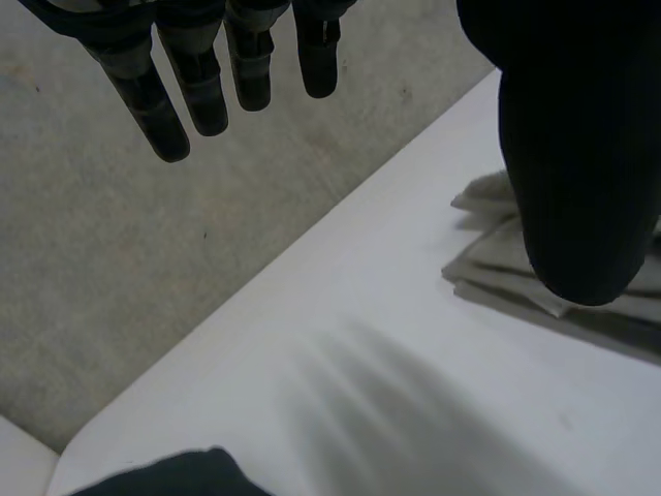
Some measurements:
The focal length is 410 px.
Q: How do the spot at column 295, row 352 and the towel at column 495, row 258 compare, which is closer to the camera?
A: towel at column 495, row 258
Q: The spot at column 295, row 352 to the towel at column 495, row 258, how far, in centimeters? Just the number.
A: 20.2
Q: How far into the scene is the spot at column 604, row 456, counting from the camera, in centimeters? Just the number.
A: 17.4
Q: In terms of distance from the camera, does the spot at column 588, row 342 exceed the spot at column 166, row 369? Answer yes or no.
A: no
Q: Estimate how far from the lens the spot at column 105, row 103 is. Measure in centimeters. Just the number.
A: 54.1
